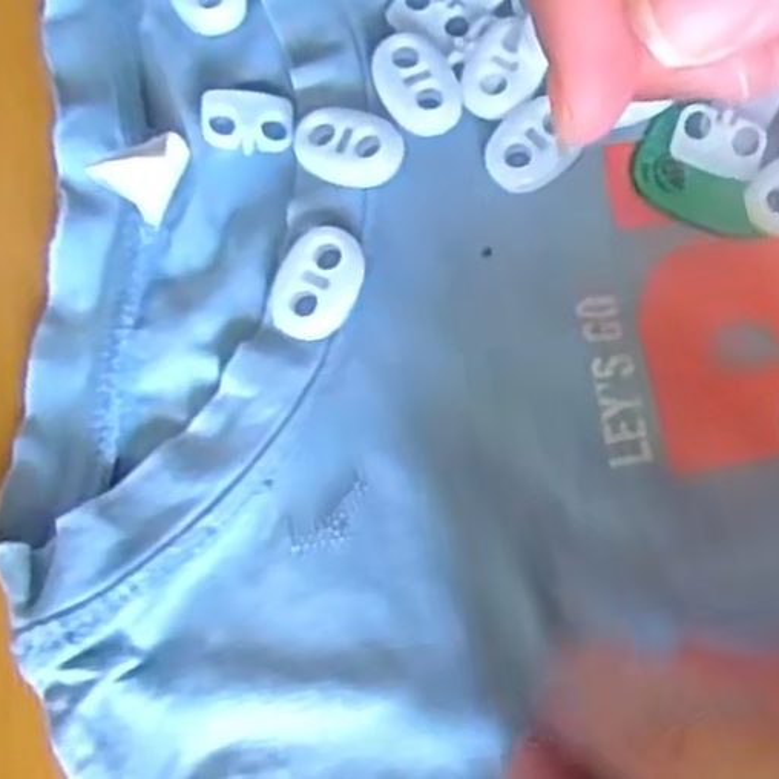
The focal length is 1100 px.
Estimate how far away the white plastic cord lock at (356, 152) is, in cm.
21.8
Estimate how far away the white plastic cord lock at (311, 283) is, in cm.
21.2
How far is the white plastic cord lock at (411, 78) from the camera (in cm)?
22.0
